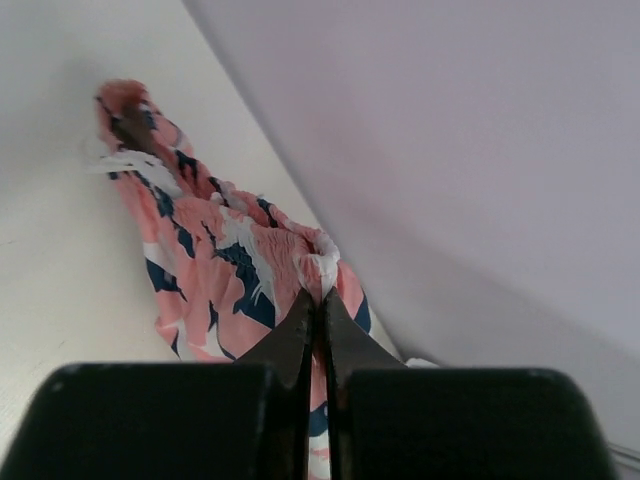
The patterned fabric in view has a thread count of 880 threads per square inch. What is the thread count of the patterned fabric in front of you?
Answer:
The patterned fabric has a thread count of 880 threads per square inch.
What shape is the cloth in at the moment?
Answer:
It is bunched up into a long, irregular, crumpled shape.
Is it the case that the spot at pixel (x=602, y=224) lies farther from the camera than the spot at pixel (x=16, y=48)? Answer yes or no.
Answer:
Yes.
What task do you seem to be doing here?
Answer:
I seem to be gripping and handling a piece of patterned fabric, perhaps to lift or fold it.
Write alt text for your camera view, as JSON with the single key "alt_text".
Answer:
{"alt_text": "A dark two-fingered gripper holding a crumpled pink, navy and white cloth against a pale background."}
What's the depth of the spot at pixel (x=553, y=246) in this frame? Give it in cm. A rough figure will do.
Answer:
About 52cm.
